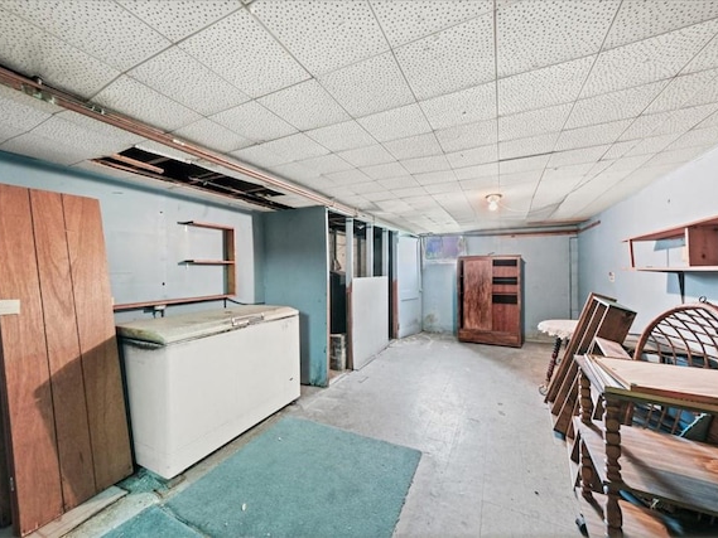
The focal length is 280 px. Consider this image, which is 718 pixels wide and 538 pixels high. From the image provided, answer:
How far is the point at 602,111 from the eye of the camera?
1.52 m

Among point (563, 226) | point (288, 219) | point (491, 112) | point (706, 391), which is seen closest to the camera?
point (706, 391)

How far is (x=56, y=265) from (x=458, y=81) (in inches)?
106

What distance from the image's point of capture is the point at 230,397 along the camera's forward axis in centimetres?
238

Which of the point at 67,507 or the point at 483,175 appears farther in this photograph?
the point at 483,175

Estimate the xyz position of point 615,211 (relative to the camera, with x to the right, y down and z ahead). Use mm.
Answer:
(3541, -801, 3694)

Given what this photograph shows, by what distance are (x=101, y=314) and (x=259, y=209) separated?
2.04m

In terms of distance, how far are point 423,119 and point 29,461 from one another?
3.04m

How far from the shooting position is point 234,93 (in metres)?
1.40

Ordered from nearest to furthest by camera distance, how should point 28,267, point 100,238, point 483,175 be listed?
point 28,267 → point 100,238 → point 483,175

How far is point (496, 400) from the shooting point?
3.03 m

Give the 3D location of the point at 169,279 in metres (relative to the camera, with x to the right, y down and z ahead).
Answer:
(-1.82, 0.10, 2.78)

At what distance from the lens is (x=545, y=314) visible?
17.9 ft

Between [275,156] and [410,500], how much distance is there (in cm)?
257

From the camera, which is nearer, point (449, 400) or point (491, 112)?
point (491, 112)

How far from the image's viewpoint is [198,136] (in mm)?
1849

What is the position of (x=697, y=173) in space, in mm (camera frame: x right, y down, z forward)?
(2741, -776, 2140)

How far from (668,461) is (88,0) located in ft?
8.82

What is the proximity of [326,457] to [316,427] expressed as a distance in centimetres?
45

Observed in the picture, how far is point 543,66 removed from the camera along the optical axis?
1177mm

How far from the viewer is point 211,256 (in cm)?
319

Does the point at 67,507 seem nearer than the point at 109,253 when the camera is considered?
Yes

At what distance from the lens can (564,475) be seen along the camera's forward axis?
1890 mm
